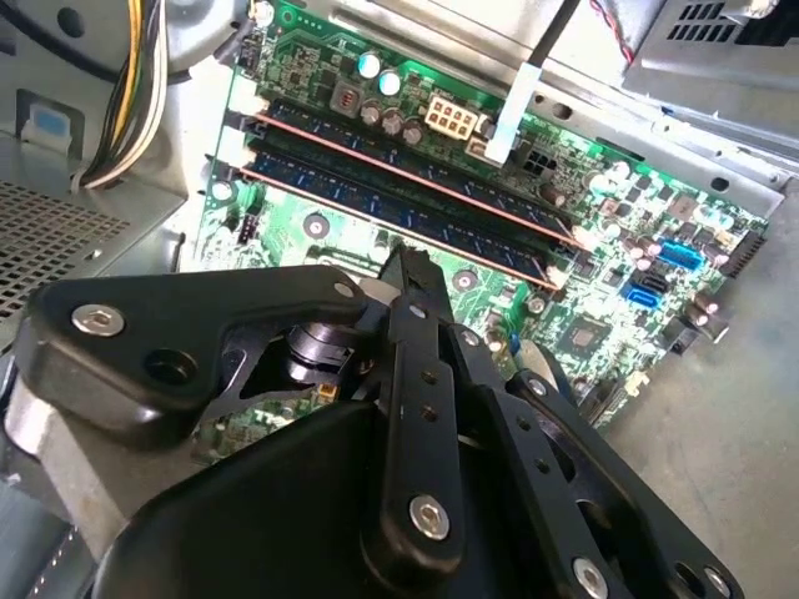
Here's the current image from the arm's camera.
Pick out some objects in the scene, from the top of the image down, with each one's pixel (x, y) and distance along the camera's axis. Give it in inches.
1. black cable: [544, 46], 7.1 in
2. black cable: [107, 75], 7.9 in
3. perforated metal box: [735, 79], 5.6 in
4. black cable: [104, 147], 7.7 in
5. black RAM module: [387, 155], 7.4 in
6. perforated metal box: [49, 233], 6.6 in
7. green circuit board: [602, 340], 10.1 in
8. green circuit board: [224, 437], 11.4 in

